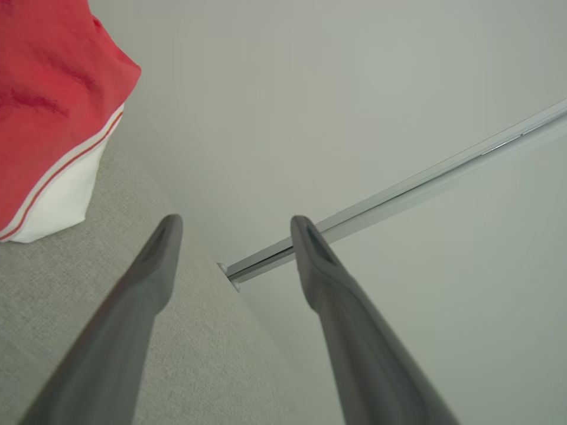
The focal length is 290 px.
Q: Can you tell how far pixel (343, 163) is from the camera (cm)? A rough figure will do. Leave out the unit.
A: 70
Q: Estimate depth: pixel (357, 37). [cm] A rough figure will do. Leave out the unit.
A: 60
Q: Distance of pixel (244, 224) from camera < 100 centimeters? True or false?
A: true
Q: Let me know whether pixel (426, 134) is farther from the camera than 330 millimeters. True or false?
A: true
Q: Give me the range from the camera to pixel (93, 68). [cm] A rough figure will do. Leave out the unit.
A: 18
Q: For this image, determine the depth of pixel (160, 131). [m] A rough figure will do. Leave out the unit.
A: 0.64
